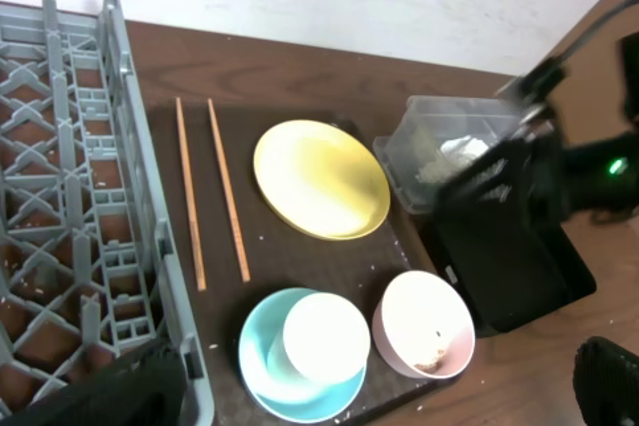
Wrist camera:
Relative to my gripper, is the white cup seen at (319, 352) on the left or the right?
left

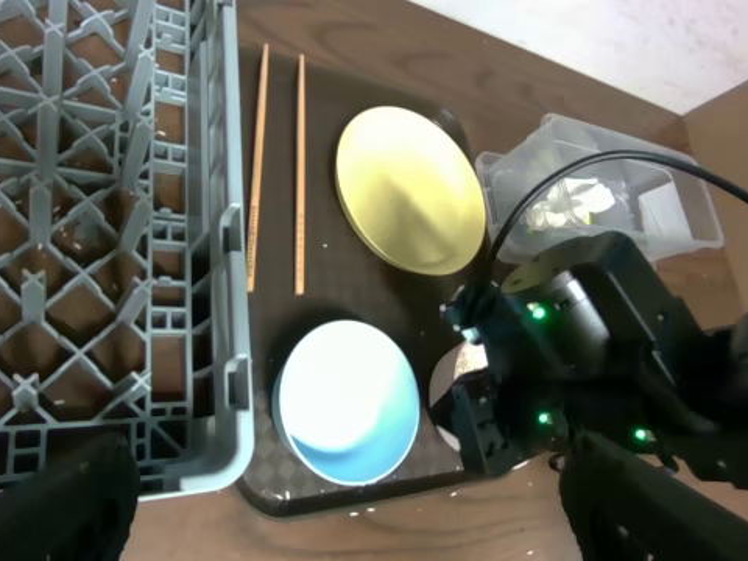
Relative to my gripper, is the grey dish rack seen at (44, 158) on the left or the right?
left

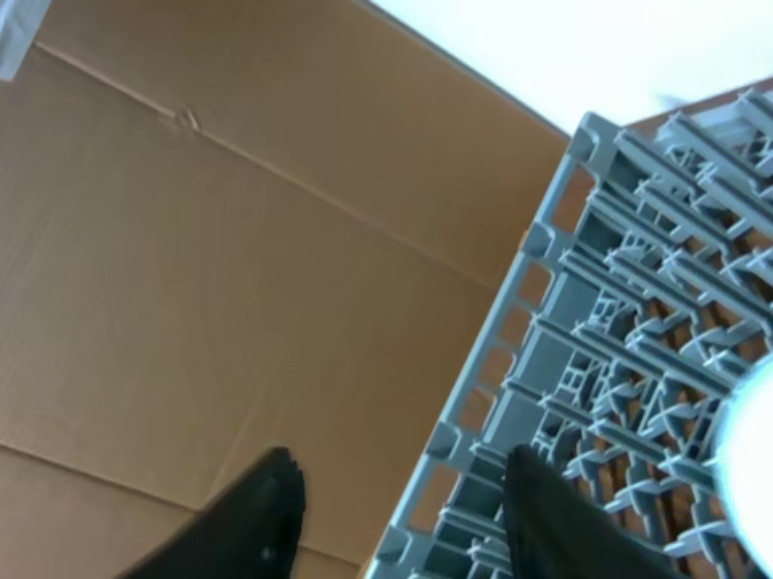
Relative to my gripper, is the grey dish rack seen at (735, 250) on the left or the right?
right

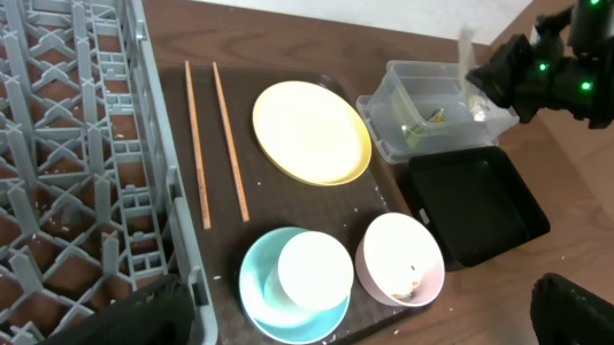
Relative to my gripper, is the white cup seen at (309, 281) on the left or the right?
left

